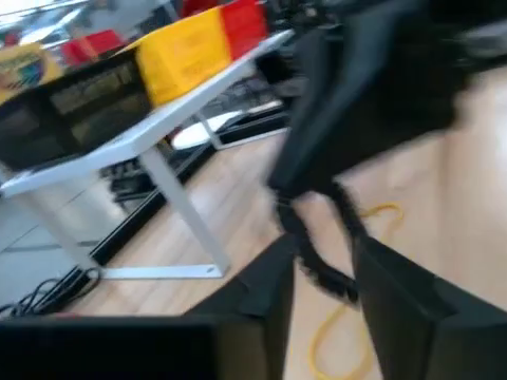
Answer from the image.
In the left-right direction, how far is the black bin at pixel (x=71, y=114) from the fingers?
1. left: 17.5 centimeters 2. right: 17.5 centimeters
1

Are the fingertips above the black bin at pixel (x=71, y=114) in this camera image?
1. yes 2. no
2

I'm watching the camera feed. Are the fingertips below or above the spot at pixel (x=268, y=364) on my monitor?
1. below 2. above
2

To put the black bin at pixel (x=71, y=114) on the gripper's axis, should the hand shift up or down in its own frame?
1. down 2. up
2

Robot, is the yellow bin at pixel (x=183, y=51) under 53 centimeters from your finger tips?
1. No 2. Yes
2

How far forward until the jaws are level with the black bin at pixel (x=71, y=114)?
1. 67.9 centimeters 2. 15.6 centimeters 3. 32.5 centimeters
2

